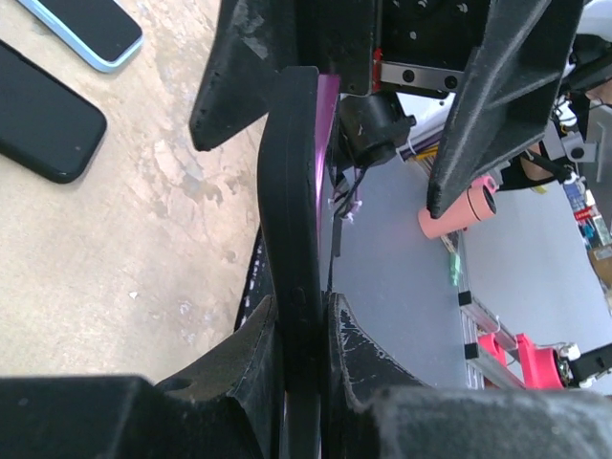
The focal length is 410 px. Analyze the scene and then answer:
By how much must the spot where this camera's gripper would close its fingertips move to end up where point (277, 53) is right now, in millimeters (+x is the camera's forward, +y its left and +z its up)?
(40, 13, 106)

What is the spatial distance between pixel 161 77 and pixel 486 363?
0.744 m

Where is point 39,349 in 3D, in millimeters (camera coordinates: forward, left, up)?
(257, 162, -73)

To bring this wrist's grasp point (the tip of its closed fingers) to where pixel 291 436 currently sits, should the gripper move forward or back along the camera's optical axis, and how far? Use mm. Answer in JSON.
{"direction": "back", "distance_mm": 28}

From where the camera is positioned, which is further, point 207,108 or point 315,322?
point 207,108

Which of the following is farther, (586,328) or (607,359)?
(586,328)

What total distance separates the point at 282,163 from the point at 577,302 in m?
2.683

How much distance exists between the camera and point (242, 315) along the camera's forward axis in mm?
390

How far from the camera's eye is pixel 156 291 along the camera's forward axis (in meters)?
0.330

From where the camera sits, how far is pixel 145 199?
35.2 centimetres

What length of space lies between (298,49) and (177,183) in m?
0.221

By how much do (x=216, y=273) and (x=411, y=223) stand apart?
486 millimetres

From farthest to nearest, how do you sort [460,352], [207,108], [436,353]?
[460,352] > [436,353] > [207,108]

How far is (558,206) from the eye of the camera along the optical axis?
2641mm

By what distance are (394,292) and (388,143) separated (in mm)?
258

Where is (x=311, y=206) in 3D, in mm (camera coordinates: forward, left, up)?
(88, -1, 5)

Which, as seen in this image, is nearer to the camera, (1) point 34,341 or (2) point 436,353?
(1) point 34,341

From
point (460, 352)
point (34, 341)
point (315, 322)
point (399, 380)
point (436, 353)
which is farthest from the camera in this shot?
point (460, 352)

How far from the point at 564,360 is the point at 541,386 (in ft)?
3.662

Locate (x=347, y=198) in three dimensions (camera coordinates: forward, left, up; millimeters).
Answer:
(559, -57, 42)

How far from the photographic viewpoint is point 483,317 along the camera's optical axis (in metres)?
0.862

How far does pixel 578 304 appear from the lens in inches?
87.88

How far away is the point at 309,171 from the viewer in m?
0.086

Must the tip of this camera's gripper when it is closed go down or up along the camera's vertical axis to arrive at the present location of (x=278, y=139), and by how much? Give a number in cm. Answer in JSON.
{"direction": "up", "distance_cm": 4.6}

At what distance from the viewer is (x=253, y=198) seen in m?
0.461

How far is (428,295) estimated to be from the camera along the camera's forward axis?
728mm

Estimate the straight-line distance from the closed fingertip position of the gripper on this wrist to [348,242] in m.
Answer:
0.424
